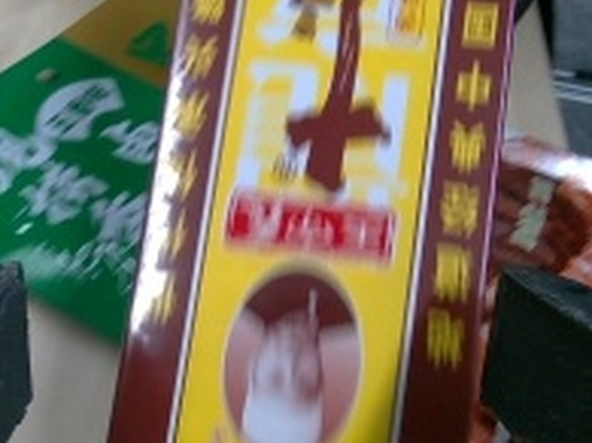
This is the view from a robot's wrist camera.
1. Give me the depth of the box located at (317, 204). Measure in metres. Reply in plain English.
0.114 m or so.
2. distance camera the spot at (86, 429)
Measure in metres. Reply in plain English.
I'd say 0.169 m.
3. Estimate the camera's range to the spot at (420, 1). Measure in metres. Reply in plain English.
About 0.121 m from the camera.
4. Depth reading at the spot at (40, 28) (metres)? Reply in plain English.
0.278 m from the camera.
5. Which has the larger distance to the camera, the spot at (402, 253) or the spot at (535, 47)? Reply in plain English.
The spot at (535, 47) is the farther one.
